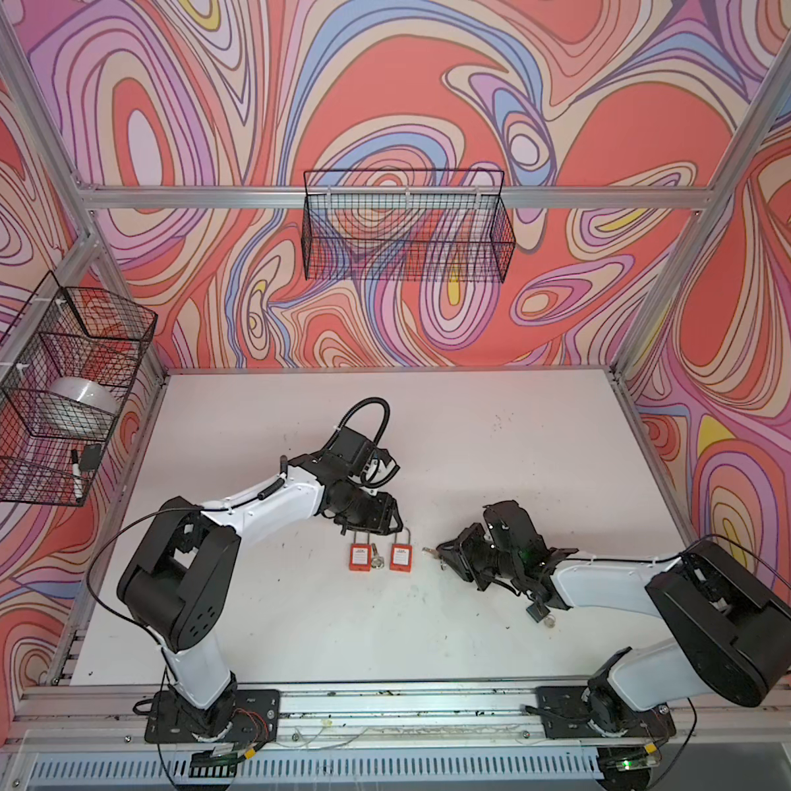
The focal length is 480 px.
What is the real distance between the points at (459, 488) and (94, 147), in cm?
94.0
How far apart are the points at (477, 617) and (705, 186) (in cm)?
92.6
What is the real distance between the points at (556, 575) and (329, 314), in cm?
76.5
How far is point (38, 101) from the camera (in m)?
0.789
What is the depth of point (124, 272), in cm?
104.4
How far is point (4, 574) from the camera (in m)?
0.739
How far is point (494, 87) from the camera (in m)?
0.824
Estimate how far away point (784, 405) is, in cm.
77.8
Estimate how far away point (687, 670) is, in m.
0.507
